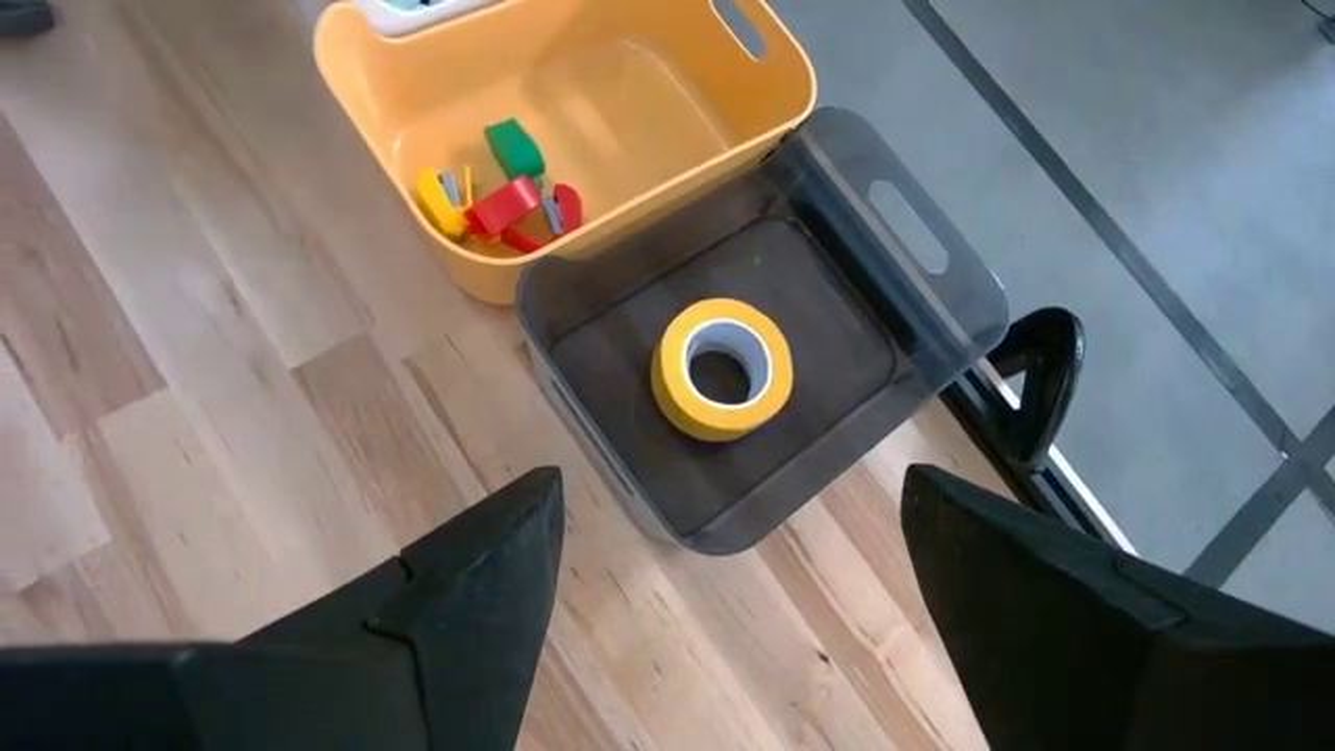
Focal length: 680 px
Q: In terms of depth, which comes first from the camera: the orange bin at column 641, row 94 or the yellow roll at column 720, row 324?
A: The yellow roll
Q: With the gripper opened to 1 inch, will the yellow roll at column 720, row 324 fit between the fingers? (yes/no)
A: No
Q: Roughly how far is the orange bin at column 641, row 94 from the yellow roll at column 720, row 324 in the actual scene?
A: 172 millimeters
